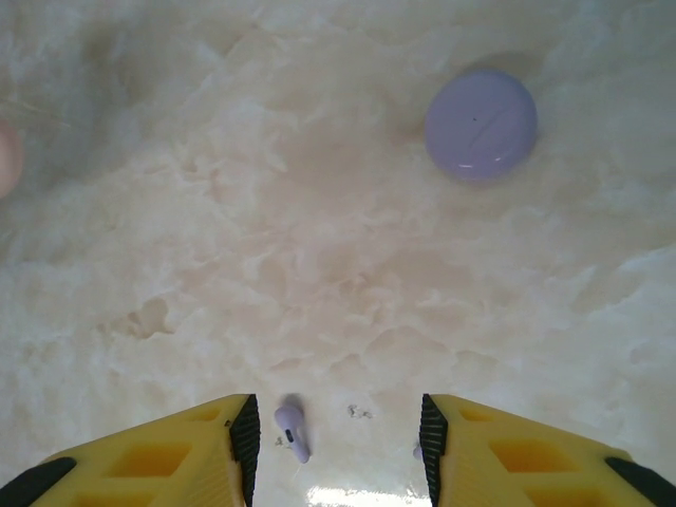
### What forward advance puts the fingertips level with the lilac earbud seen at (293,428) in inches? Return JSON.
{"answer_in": 3.9}

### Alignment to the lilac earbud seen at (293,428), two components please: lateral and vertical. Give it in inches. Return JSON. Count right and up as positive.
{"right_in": -1.0, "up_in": -4.5}

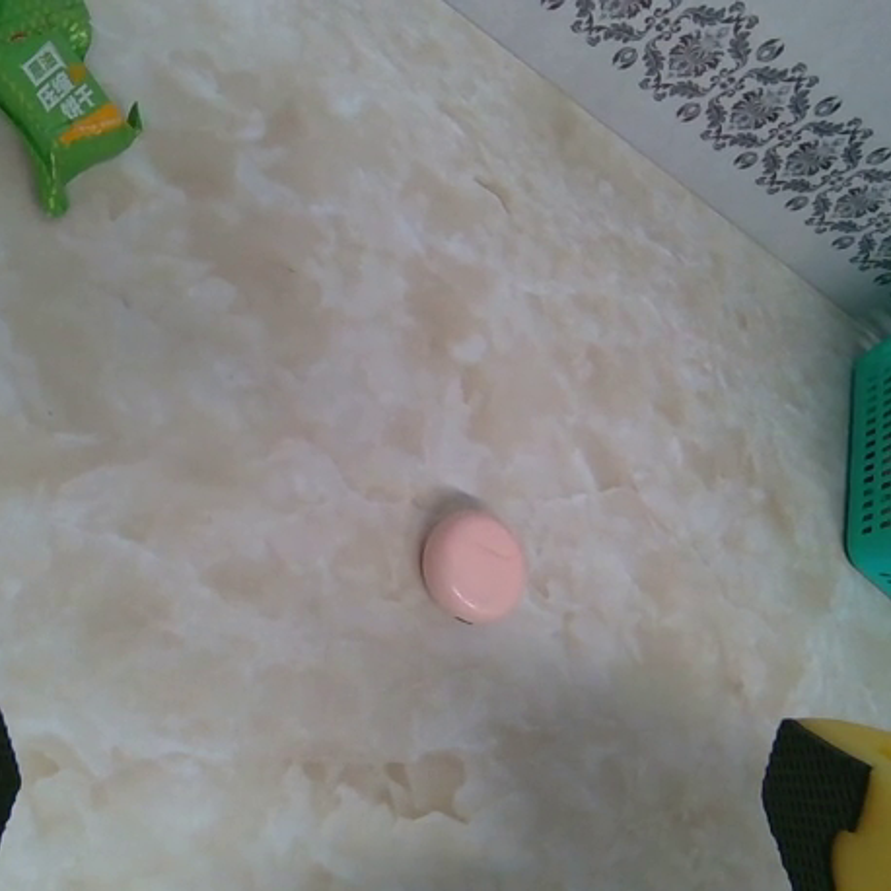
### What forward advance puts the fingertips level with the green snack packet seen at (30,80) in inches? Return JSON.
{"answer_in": 9.4}

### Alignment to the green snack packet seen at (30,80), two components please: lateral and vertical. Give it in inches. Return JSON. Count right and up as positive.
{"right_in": -5.1, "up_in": 3.1}

